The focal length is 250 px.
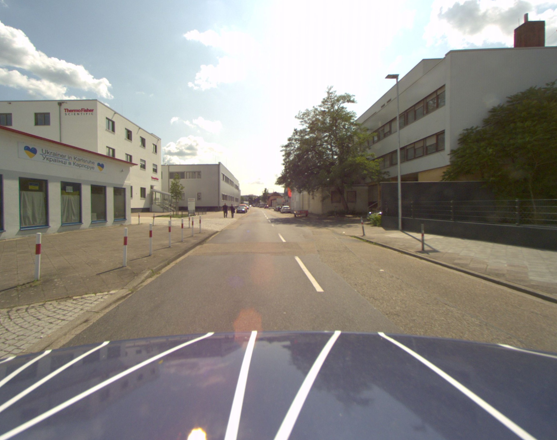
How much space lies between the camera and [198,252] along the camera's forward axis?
8883 mm

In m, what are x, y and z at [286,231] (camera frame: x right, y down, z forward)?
(0.41, 0.67, 15.20)

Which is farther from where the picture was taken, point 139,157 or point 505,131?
point 139,157

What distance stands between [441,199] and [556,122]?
7.26 meters

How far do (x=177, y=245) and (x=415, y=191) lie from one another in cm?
1449

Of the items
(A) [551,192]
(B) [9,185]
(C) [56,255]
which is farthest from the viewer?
(A) [551,192]

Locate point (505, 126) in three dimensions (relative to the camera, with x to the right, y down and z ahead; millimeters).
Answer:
(14556, -6121, 17243)

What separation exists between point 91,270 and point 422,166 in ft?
78.4

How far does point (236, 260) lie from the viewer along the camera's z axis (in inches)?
296

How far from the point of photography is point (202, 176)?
53136 mm

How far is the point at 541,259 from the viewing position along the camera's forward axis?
24.5ft

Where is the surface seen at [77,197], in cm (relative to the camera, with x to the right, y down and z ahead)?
(-1136, -126, 1276)

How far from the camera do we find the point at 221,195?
53.7m

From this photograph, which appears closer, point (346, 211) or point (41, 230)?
point (41, 230)

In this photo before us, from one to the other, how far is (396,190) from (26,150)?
19.7m

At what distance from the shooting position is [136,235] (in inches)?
465

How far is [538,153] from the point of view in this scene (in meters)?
14.9

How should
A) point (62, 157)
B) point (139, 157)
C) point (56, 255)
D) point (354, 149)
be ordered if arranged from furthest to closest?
1. point (139, 157)
2. point (354, 149)
3. point (62, 157)
4. point (56, 255)

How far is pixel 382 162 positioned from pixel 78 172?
94.2 feet

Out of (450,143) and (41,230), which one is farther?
(450,143)

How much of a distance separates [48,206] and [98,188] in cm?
654

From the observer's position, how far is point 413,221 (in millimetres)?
13613

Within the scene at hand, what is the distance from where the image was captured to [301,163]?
29306 mm
